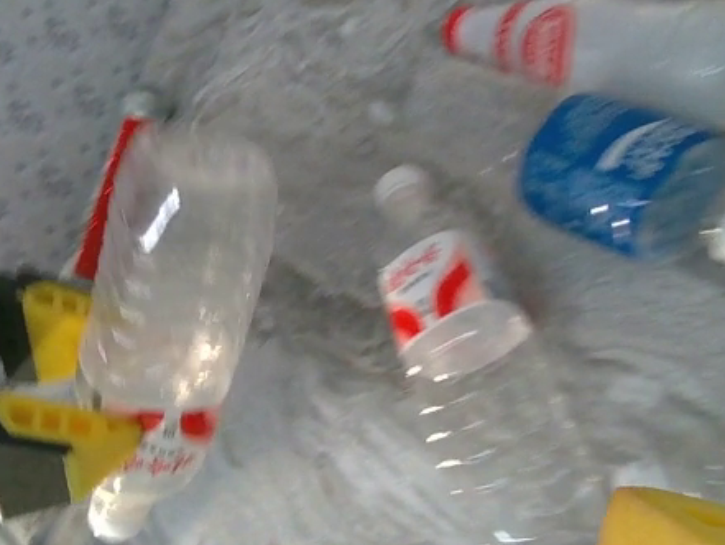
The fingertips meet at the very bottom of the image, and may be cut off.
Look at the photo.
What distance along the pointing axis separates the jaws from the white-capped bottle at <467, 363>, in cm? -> 22.0 centimeters
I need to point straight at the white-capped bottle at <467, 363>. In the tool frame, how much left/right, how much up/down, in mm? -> 100 millimeters to the right, then 113 millimeters down
